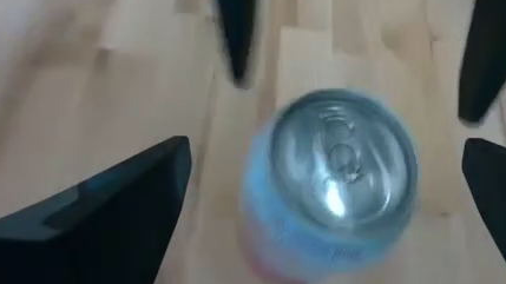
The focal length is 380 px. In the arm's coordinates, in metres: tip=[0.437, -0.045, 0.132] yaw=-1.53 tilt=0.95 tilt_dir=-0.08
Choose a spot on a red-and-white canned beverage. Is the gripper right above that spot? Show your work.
Red-and-white canned beverage: pixel (328, 195)
Where the gripper would land: (312, 181)
Gap right in the picture ≈ 0.006 m
Gap up in the picture ≈ -0.004 m
Picture right, in the arm's axes = (cos(yaw), sin(yaw)) = (cos(-1.53), sin(-1.53)) = (0.041, -0.999)
Picture up, in the arm's axes = (-sin(yaw), cos(yaw)) = (0.999, 0.041)
Move = gap right × picture right + gap up × picture up = 0.006 × (0.041, -0.999) + (-0.004) × (0.999, 0.041) = (-0.004, -0.006) m
Goal = tip + move = (0.437, -0.045) + (-0.004, -0.006) = (0.433, -0.051) m
Length of the move = √((-0.004)² + (-0.006)²) = 0.007 m
Lined up (within 0.02 m)? 0.007 < 0.02, so yes
